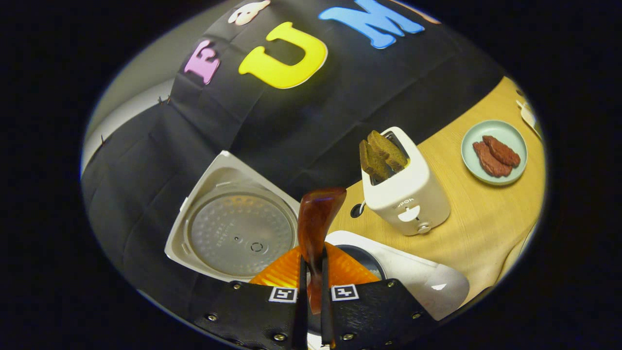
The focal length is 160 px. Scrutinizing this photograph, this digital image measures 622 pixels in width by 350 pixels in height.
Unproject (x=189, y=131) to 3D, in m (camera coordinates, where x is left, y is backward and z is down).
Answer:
(0.707, -0.651, -0.301)

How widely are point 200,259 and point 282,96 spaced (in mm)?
601

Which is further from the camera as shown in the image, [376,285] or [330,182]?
[330,182]

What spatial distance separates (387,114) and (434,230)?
1.421 ft

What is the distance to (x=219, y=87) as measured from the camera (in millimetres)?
499

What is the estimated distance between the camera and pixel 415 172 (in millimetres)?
191

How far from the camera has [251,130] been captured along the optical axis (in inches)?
24.43

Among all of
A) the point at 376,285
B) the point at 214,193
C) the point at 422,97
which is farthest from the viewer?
the point at 422,97

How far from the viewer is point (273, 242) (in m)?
0.234

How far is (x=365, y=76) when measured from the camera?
37.9cm

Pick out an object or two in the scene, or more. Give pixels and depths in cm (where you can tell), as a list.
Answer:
- spoon handle (316, 228): 9.3 cm
- plate (474, 167)
- toaster (406, 194): 19.0 cm
- open lid (233, 228): 20.2 cm

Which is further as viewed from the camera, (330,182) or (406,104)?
(330,182)

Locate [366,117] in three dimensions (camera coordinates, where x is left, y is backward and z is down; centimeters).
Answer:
(-19.2, -48.5, -23.9)

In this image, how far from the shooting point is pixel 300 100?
1.649 feet

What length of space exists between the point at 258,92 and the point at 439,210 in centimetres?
69.2

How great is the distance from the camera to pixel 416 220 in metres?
0.215

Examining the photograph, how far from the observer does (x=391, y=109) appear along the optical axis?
43.2cm

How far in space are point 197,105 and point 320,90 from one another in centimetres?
65.8
